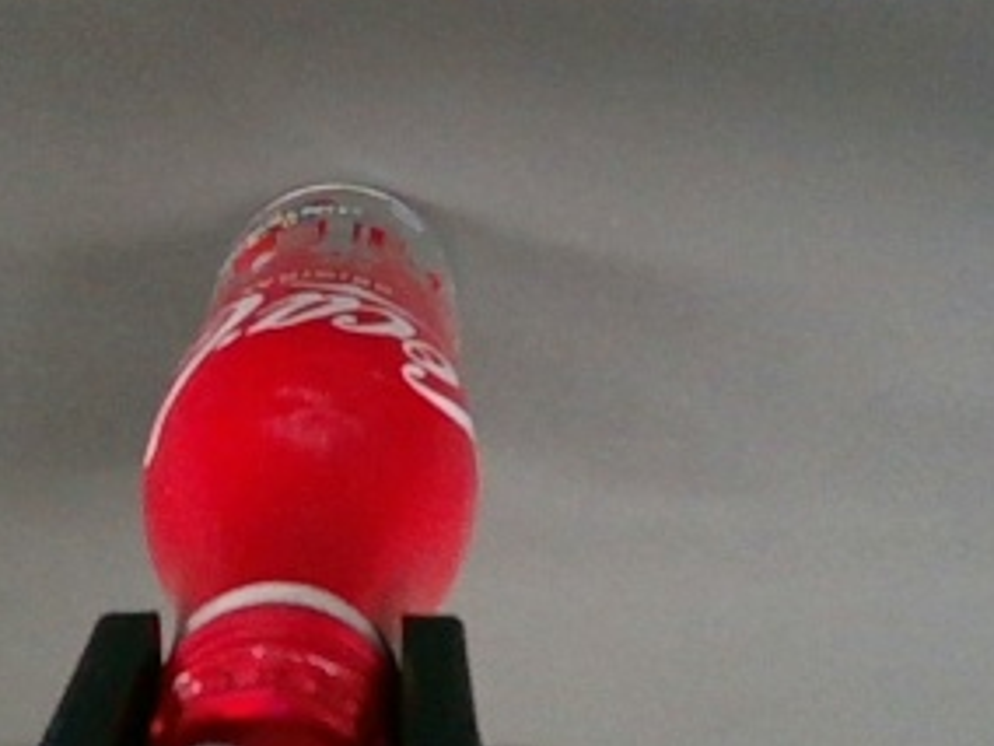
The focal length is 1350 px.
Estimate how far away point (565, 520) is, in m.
0.322
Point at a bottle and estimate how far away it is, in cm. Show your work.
Location: (306, 457)
Edge pixels: (148, 553), (463, 553)
Apparent span = 463 − 148 = 315 px
True span ≈ 4.2 cm
Depth = focal length × true span / apparent span = 1350 × 4.2 / 315 = 18.0 cm
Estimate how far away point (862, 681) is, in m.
0.333
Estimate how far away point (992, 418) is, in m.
0.318
